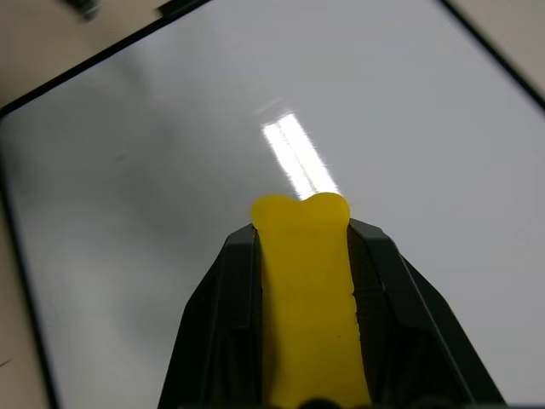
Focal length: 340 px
### What's the depth of the eraser seen at <305, 290> in this frame? Give it in cm.
Estimated at 8.5 centimeters.

### How far into the scene is pixel <33, 318>, counting from the camera? Give it in cm.
Estimated at 15.3 centimeters.

### Check which of pixel <235, 303> and pixel <296, 285> is farther from the camera.
Probably pixel <296, 285>.

### depth of pixel <259, 388>
Give it in cm.
It's about 6.7 centimeters away.

### camera to pixel <327, 210> distance pls
Give it in cm.
I'd say 9.5 centimeters.

